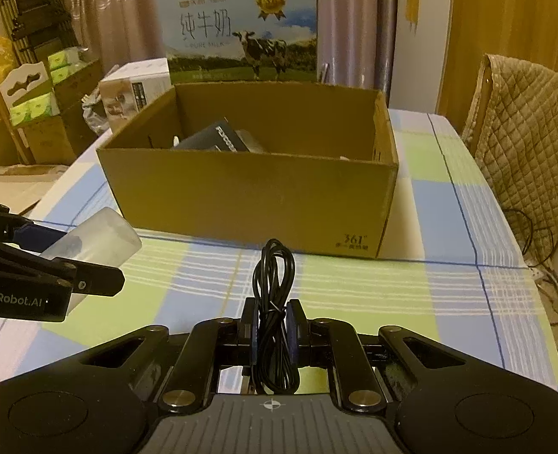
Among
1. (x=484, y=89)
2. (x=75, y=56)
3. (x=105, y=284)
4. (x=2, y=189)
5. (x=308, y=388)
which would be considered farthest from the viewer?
(x=75, y=56)

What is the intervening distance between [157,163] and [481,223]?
1.379 ft

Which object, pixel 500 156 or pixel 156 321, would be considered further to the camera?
pixel 500 156

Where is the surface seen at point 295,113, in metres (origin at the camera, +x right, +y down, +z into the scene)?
(0.025, -0.168, 0.454)

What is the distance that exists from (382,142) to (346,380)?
0.33 m

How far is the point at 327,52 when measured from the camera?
50.47 inches

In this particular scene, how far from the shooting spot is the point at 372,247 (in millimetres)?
333

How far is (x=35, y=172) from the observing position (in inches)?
41.54

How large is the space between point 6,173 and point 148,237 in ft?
4.49

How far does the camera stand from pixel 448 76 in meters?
0.57

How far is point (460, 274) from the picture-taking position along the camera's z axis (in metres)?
0.32

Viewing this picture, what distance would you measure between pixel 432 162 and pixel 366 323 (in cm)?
33.7

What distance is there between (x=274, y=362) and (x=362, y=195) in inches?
8.09

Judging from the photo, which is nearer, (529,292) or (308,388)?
(308,388)

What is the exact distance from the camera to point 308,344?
95 millimetres

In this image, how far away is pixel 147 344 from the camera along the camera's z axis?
0.08 m

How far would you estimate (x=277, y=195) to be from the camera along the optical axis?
1.014ft

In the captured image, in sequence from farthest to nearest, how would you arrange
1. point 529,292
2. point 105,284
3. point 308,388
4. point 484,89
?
point 484,89, point 529,292, point 308,388, point 105,284

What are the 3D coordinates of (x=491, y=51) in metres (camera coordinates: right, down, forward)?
(0.462, -0.381, 0.494)

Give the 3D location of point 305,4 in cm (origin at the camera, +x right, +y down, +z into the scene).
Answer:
(4.2, -33.1, 38.9)

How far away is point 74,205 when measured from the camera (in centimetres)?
44.3

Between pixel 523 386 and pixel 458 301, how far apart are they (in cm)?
28.5

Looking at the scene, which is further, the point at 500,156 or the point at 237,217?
the point at 500,156
